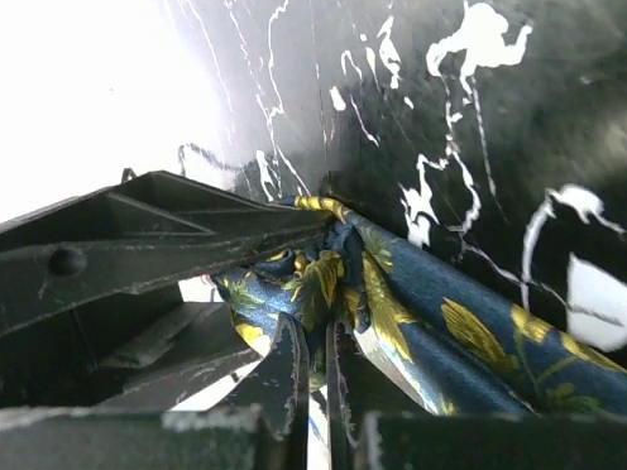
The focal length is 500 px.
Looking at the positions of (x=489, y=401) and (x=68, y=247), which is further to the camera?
(x=68, y=247)

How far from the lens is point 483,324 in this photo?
102 mm

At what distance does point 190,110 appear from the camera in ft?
0.981

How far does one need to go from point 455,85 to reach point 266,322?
9.0 cm

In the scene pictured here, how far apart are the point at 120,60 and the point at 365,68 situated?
1.385 ft

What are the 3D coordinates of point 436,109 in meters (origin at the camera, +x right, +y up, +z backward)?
(0.024, 0.024, -0.096)

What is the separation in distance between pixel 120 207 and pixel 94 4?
0.366 metres

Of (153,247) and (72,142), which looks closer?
(153,247)

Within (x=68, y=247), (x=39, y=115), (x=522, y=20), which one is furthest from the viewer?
(x=39, y=115)

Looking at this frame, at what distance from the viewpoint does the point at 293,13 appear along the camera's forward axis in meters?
0.130

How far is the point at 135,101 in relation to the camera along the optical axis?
0.502 meters

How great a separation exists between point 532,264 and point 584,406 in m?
0.026

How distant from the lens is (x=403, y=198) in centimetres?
12.3

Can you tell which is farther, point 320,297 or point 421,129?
point 320,297

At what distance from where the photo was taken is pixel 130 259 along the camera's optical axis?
0.468ft

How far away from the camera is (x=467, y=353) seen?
110mm

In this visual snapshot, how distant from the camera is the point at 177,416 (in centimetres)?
3.4

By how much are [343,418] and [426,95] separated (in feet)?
0.205

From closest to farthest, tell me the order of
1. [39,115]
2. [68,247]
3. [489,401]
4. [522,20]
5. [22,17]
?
[522,20]
[489,401]
[68,247]
[22,17]
[39,115]

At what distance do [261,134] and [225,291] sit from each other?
0.070 m

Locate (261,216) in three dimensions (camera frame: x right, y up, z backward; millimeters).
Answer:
(-17, 6, -167)

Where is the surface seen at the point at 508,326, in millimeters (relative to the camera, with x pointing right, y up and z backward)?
(38, -18, -95)

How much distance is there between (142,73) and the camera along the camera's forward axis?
1.297 ft
